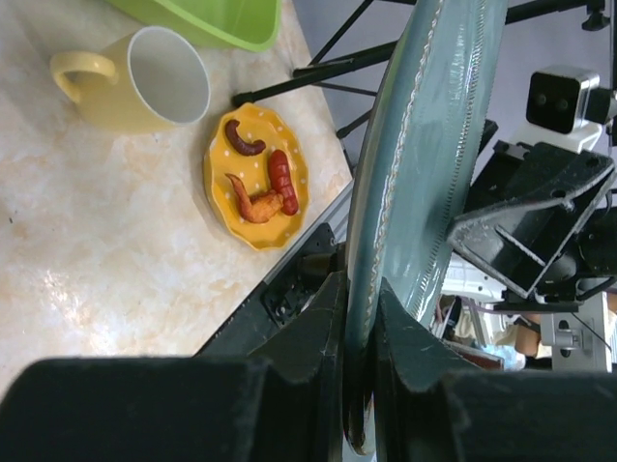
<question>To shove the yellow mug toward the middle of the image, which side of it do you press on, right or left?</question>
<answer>Left.</answer>
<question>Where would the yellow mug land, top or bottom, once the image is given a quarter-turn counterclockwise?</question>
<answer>Bottom.</answer>
